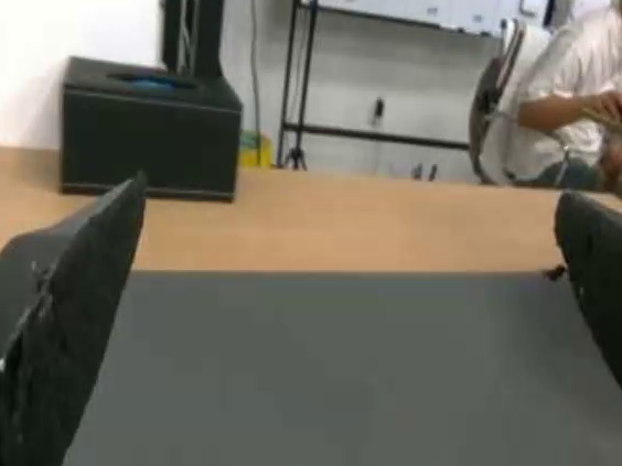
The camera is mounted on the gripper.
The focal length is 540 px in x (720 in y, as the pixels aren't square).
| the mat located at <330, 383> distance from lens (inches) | 17.1 |
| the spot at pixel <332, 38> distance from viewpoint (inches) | 128.6 |
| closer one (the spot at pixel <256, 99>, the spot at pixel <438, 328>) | spot at pixel <438, 328> |
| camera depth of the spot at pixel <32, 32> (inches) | 26.9 |
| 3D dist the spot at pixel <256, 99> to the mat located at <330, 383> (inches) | 110.5 |
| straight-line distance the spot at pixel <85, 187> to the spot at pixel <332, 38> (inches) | 110.7 |
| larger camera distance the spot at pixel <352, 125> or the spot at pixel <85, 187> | spot at pixel <352, 125> |
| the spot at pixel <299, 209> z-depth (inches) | 27.6 |
